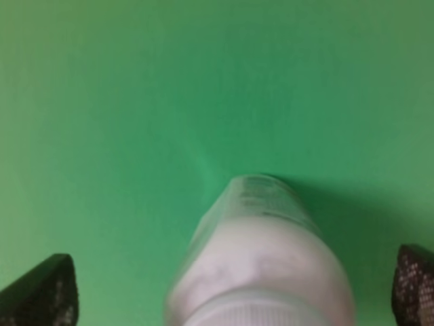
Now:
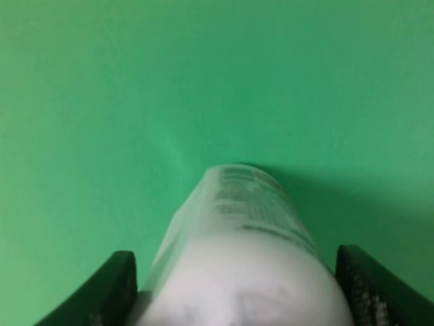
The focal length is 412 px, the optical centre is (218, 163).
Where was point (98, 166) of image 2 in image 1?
[136, 174]
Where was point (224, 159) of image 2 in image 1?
[247, 171]
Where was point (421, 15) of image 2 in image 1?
[424, 47]
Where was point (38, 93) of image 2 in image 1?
[88, 110]
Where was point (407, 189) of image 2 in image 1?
[413, 201]
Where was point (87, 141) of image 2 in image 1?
[127, 153]
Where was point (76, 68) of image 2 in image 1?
[121, 90]
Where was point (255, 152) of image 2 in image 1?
[275, 165]
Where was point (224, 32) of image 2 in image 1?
[249, 60]
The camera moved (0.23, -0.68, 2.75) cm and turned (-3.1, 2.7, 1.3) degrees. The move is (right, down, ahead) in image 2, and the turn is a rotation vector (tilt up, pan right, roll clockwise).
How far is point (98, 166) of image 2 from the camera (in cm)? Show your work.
Match in image 1: (136, 174)
Lens distortion: small
Without the rotation = (136, 174) rotated by (3.1, -2.7, -1.3) degrees = (116, 154)
Parallax in x = 116 − 98 = 18 px
Pixels from centre = 116 − 218 = -102 px
Depth = (focal length × move right − pixels from centre × move ahead) / parallax = (412 × 0.23 − (-102) × 2.75) / 18 = (94.76 − (-280.5)) / 18 = 375.26 / 18 = 20.8 cm
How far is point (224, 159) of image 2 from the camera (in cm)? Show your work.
Match in image 1: (247, 171)
Lens distortion: small
Without the rotation = (247, 171) rotated by (3.1, -2.7, -1.3) degrees = (227, 148)
Parallax in y = 148 − 159 = -11 px
Pixels from centre = 148 − 163 = -15 px
Depth = (focal length × move down − pixels from centre × move ahead) / parallax = (412 × (-0.68) − (-15) × 2.75) / (-11) = (-280.16 − (-41.25)) / (-11) = -238.91 / (-11) = 21.7 cm
